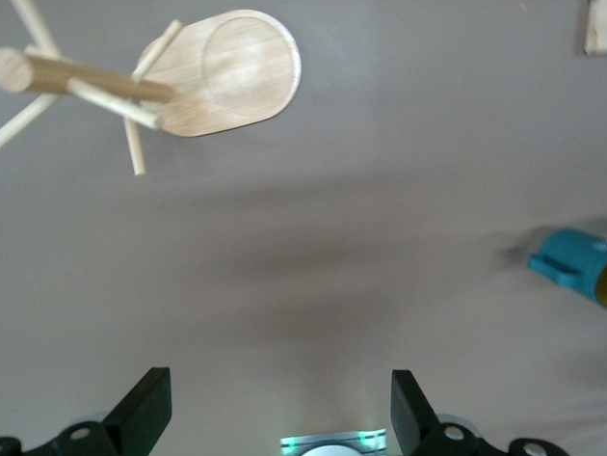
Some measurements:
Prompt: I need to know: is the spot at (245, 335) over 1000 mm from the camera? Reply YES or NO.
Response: NO

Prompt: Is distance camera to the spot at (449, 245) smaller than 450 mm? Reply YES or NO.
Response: NO

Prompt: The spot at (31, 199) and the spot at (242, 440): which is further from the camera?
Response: the spot at (242, 440)

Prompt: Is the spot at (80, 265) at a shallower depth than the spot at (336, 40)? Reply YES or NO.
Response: NO

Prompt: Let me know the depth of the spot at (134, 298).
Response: about 599 mm

